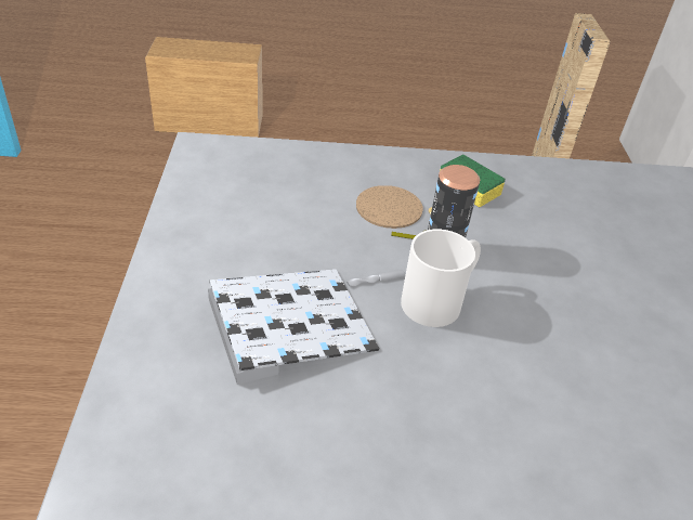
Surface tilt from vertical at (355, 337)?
81°

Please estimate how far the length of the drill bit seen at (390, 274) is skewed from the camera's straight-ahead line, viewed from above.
67°

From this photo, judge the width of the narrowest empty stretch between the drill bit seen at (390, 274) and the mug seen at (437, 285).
2 centimeters

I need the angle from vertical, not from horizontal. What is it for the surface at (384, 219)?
89°

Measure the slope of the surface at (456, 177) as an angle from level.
1°

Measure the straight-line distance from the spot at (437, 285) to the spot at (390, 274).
11 centimeters

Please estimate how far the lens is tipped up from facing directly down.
48°

